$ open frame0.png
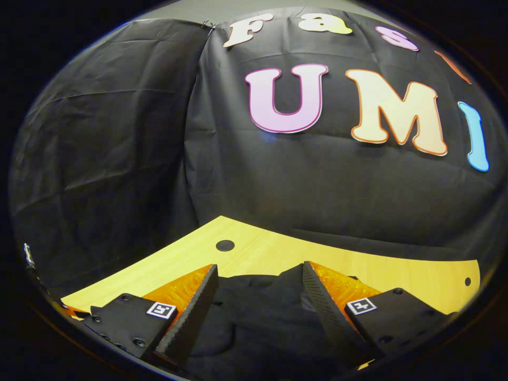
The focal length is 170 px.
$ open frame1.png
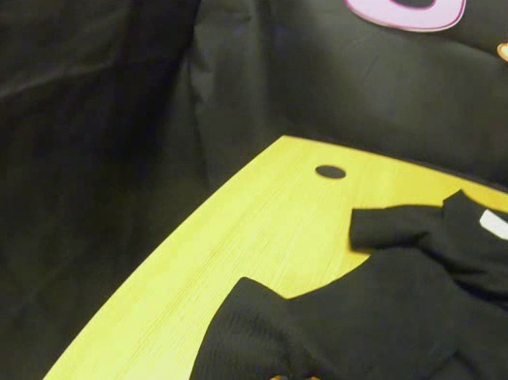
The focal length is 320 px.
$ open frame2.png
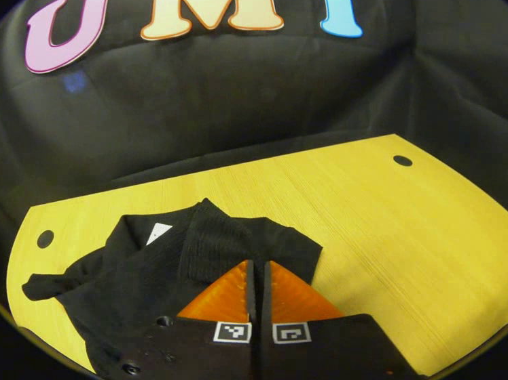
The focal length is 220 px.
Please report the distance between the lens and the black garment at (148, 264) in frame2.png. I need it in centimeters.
22.2 cm
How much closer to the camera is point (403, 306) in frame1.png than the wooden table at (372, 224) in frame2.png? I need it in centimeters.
5.2 cm
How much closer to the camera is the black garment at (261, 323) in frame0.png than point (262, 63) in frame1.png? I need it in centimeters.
52.2 cm
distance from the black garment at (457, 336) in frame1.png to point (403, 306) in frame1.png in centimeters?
5.8 cm
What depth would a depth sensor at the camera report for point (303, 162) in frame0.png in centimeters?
53.2 cm
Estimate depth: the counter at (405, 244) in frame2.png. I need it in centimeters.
22.9 cm
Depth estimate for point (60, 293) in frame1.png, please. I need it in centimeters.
48.6 cm
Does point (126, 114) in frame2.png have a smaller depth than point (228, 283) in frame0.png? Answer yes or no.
no
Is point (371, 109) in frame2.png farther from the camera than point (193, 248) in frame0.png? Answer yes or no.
yes
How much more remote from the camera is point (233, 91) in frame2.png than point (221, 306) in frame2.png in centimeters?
36.7 cm
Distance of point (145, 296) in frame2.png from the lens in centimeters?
18.7 cm
